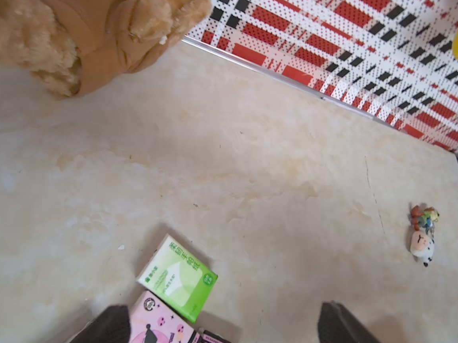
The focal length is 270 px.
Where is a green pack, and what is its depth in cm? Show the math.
Location: (178, 277)
Edges: (152, 257), (206, 299)
Apparent size = √((206 − 152)² + (299 − 257)²) = 68 px
Physical size ≈ 7.2 cm
Distance from the camera = focal length × physical size ÷ apparent size = 270 × 7.2 ÷ 68 = 28.6 cm
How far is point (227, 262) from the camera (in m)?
0.340
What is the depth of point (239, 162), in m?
0.405
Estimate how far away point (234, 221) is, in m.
0.366
